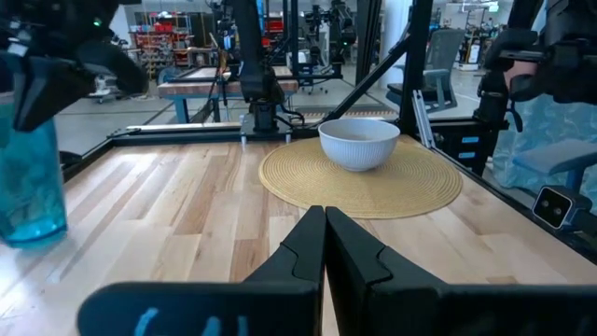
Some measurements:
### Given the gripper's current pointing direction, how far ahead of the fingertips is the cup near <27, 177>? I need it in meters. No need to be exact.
0.22 m

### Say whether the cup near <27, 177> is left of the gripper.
yes

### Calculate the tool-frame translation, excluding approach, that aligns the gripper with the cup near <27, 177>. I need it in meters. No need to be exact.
0.32 m to the left and 0.07 m down

